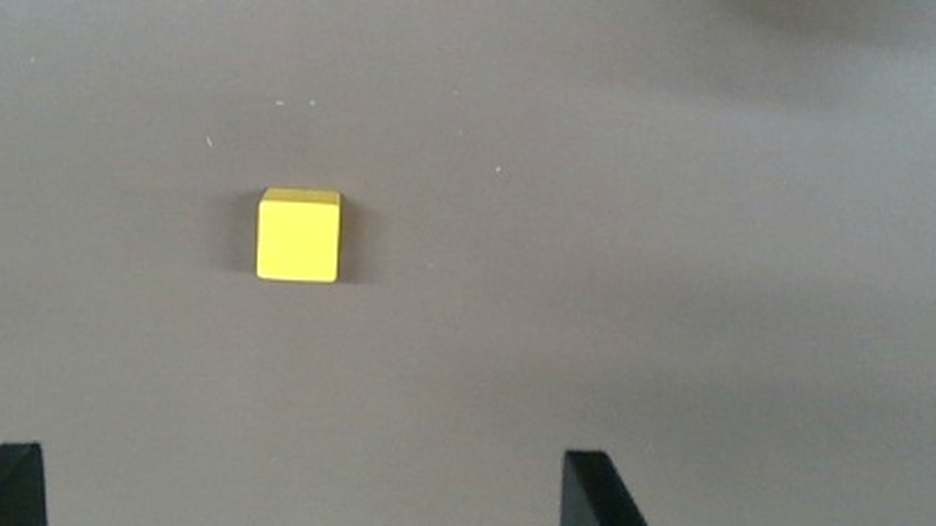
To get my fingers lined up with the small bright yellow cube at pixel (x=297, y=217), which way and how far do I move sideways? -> 3.1 centimetres left.
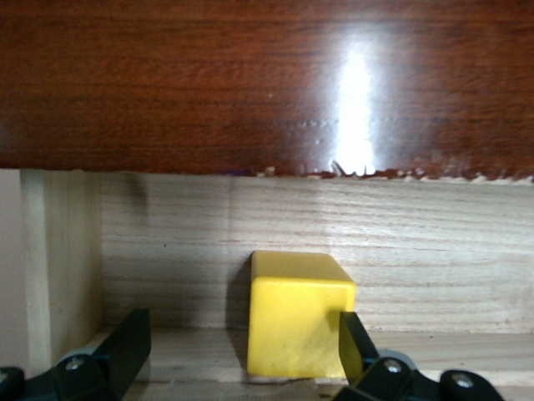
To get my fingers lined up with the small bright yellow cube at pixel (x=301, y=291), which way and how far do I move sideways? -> 2.6 centimetres right.
